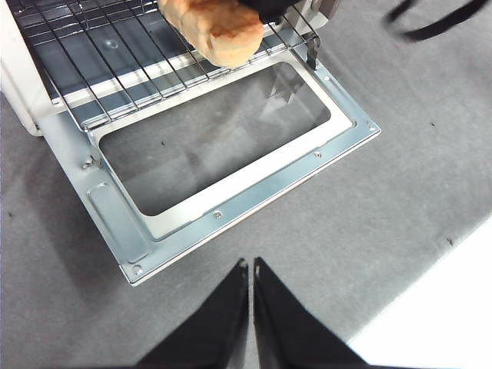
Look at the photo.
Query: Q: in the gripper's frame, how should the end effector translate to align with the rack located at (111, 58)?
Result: left 5.6 inches, up 2.7 inches
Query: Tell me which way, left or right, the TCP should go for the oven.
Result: left
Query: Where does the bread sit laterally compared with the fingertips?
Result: left 0.9 inches
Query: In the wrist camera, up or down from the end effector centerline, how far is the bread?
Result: up 3.6 inches
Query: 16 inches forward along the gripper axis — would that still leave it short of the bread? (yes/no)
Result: no
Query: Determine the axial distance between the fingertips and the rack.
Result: approx. 10.5 inches
